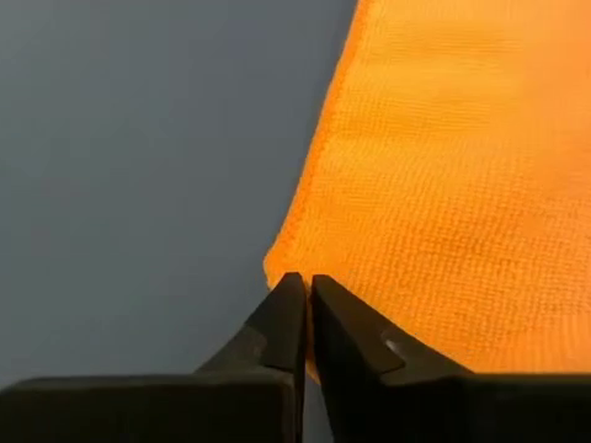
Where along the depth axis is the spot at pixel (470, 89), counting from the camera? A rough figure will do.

14cm

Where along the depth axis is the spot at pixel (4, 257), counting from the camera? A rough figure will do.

16cm

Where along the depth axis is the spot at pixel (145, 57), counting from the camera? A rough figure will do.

18cm

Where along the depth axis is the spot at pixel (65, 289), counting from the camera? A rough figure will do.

15cm

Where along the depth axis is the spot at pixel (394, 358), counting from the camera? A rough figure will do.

6cm

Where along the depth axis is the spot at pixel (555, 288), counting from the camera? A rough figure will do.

12cm

